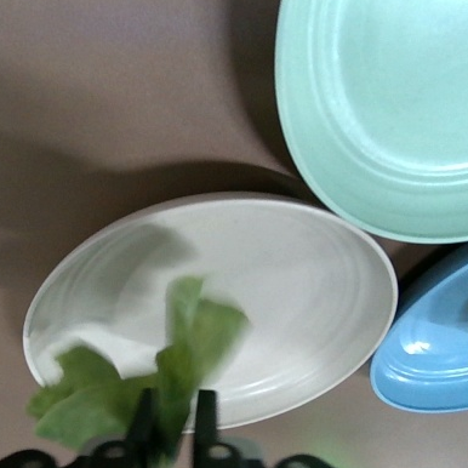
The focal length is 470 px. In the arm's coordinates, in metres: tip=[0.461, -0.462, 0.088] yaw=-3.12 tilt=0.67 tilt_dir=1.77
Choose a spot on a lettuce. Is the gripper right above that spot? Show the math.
Lettuce: pixel (140, 382)
Where the gripper would land: (160, 266)
Gap right in the picture ≈ -0.012 m
Gap up in the picture ≈ 0.008 m (measured parallel to the ground, though from here the point appears below the landing spot)
Picture right, in the arm's axes = (cos(yaw), sin(yaw)) = (cos(-3.12), sin(-3.12)) = (-1.000, -0.022)
Picture up, in the arm's axes = (-sin(yaw), cos(yaw)) = (0.022, -1.000)
Move = gap right × picture right + gap up × picture up = -0.012 × (-1.000, -0.022) + 0.008 × (0.022, -1.000) = (0.012, -0.008) m
Target = tip + move = (0.461, -0.462) + (0.012, -0.008) = (0.473, -0.470) m
Distance to move = √(0.012² + (-0.008)²) = 0.014 m
Lined up (within 0.02 m)? 0.014 < 0.02, so yes
